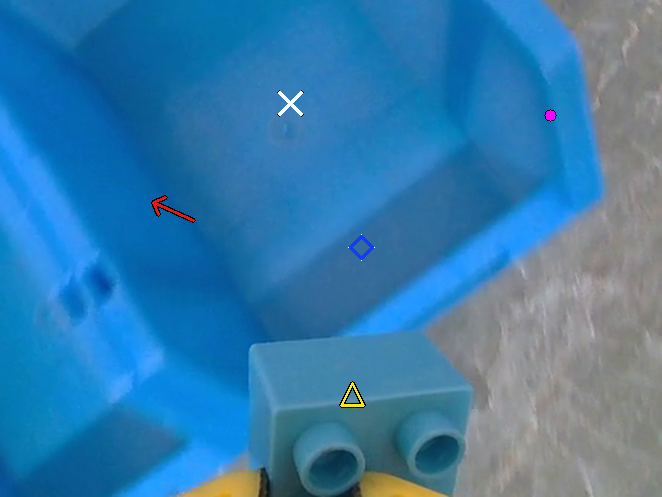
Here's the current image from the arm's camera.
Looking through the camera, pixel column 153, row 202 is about 260 mm away.
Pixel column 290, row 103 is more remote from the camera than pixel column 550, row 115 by 113 mm.
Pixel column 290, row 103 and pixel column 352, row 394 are 225 mm apart.
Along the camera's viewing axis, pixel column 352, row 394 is 83 mm out.
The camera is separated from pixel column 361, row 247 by 274 mm.
